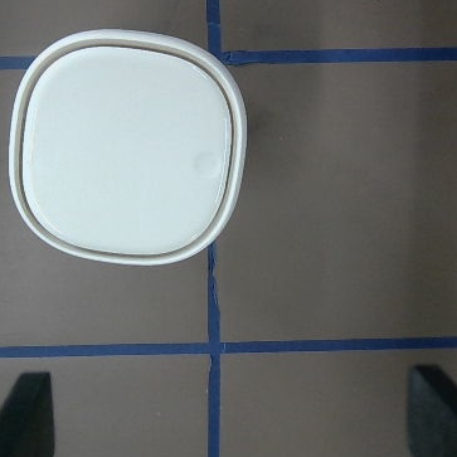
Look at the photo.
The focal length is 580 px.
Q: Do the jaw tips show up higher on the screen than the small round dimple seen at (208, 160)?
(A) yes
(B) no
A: (B)
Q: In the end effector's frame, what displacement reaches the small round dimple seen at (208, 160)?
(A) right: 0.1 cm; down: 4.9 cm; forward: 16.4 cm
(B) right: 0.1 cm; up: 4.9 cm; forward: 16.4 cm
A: (B)
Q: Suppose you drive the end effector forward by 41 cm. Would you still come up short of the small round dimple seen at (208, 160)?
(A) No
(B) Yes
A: (A)
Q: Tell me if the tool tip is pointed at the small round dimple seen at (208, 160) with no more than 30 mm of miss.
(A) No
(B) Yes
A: (A)
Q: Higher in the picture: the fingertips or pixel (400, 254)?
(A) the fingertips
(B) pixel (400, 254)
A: (B)
